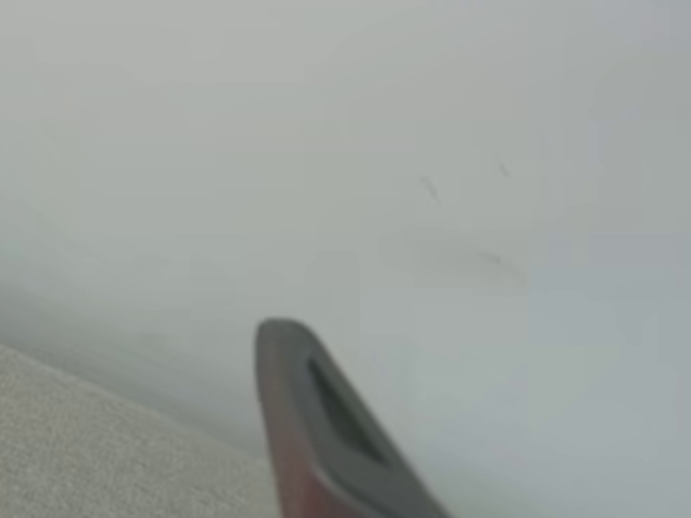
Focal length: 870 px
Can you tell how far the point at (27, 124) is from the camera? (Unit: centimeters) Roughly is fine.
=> It's 46 cm away.
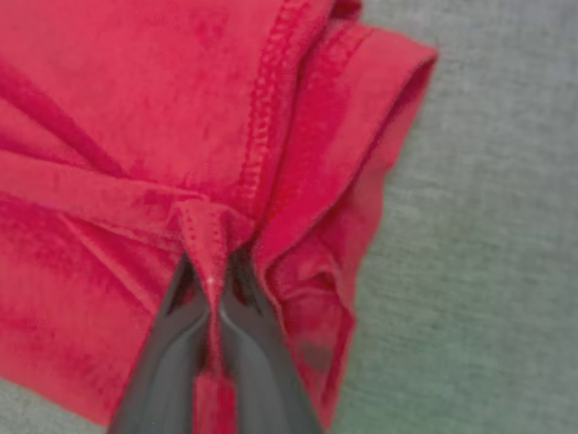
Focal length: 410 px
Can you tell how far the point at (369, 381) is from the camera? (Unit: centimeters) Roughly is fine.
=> It's 10 cm away.
